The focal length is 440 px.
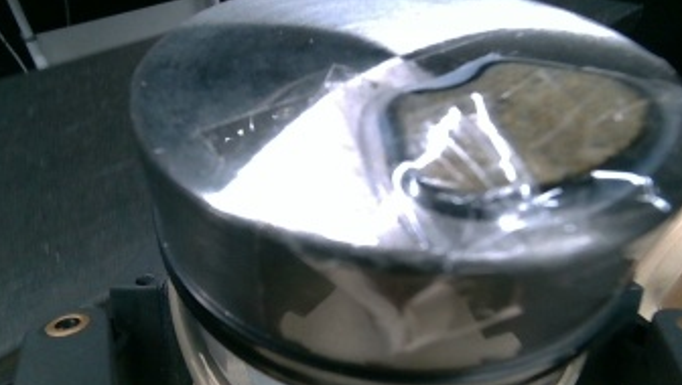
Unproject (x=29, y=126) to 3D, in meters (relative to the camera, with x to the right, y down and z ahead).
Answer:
(-0.150, -0.032, 0.203)

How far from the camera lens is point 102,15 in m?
1.715

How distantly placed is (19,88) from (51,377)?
9.57 inches

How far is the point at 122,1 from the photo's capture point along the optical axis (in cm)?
173.7

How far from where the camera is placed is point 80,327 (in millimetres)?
65

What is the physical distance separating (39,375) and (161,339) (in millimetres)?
21

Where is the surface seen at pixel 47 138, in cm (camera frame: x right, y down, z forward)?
(-13.5, -2.5, 19.5)

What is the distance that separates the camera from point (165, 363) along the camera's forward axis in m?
0.075

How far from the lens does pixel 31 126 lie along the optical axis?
203 mm

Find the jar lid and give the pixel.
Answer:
(392,163)

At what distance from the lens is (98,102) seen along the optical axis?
22.2cm

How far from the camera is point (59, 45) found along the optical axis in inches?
61.68

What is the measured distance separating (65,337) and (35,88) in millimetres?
230

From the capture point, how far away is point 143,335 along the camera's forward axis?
7.4 cm
